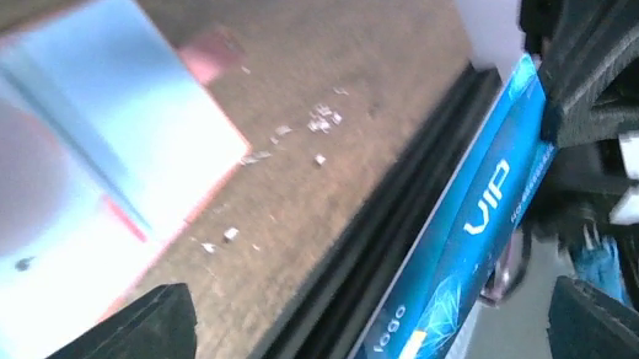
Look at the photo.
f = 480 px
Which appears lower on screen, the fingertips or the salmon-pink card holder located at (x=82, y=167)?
the fingertips
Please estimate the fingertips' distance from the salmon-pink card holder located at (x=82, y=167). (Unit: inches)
6
